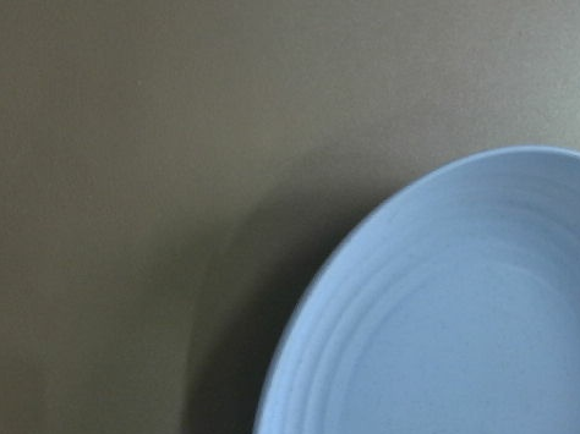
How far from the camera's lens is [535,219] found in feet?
0.801

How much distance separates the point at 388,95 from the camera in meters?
0.224

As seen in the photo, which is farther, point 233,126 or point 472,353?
point 472,353

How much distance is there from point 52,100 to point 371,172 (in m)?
0.116

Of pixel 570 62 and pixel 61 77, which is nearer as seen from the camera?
pixel 61 77

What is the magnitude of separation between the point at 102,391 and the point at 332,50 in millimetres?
145

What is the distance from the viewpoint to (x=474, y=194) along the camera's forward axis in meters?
0.222

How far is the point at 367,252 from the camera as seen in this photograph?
0.205m

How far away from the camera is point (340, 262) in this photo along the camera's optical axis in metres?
0.197

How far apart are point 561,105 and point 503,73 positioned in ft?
0.116

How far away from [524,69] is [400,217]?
9.9 cm

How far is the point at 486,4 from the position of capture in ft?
0.793

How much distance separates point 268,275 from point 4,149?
0.313 ft

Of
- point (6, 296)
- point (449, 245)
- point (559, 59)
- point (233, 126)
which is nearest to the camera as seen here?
point (6, 296)

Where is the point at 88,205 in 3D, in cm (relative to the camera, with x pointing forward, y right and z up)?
(18.0, -6.4, 0.4)

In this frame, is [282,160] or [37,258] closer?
[37,258]

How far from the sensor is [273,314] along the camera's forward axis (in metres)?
0.206

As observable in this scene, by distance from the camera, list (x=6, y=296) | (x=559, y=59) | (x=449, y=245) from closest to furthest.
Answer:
(x=6, y=296) → (x=449, y=245) → (x=559, y=59)

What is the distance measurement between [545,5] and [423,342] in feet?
0.515

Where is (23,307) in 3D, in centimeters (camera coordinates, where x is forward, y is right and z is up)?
(17.3, -8.2, -2.8)

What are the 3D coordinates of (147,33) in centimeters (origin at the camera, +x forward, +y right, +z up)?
(18.6, -4.7, 6.0)

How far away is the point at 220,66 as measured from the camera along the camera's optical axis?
0.197 m

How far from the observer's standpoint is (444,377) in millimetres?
233
